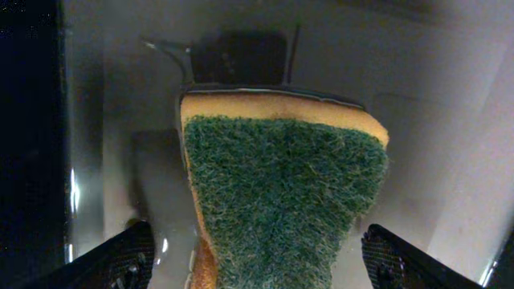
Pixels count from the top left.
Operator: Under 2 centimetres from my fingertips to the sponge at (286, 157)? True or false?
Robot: false
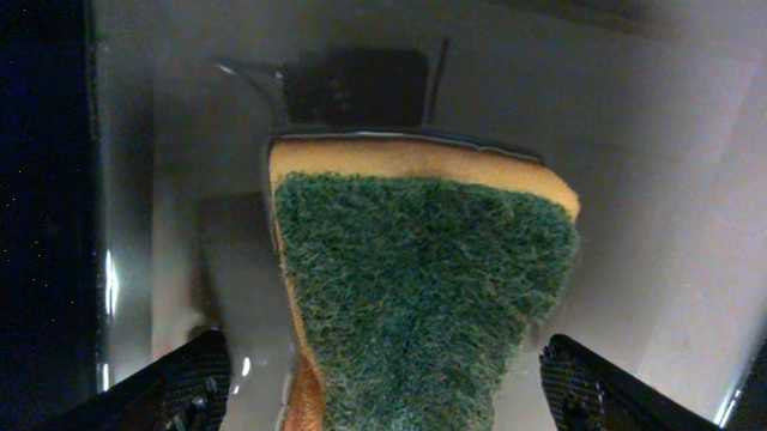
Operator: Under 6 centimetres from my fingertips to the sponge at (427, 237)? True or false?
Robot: true
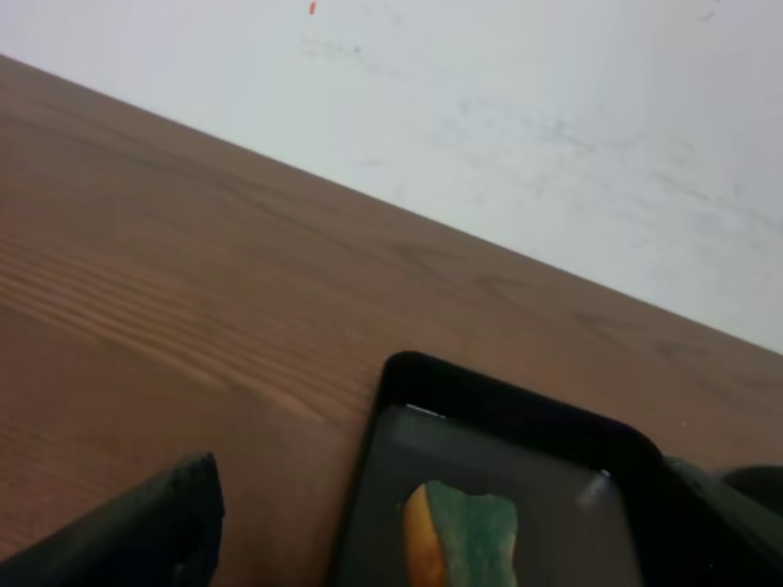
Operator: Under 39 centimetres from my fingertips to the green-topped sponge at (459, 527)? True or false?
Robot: true
